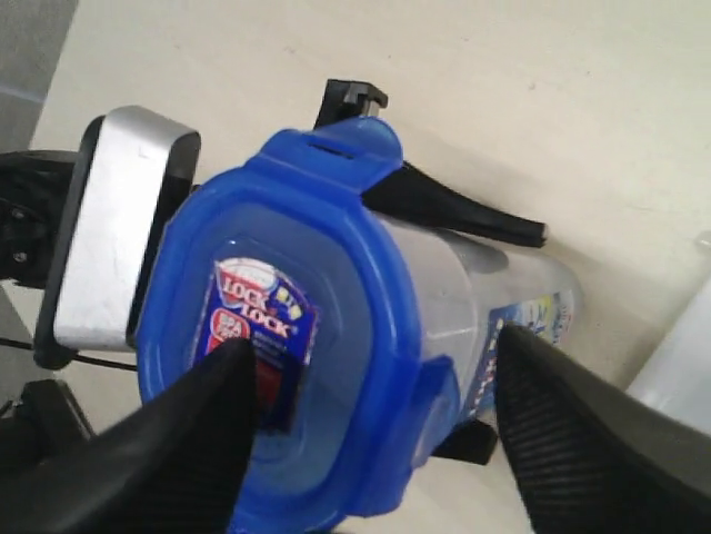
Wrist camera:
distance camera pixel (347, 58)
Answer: Around 34 centimeters.
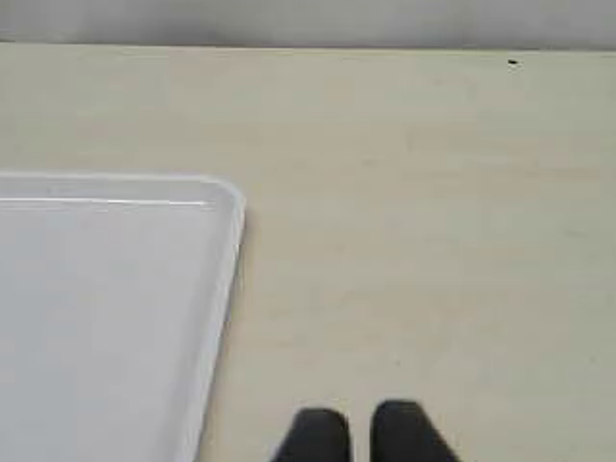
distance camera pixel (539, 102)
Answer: Around 62 centimeters.
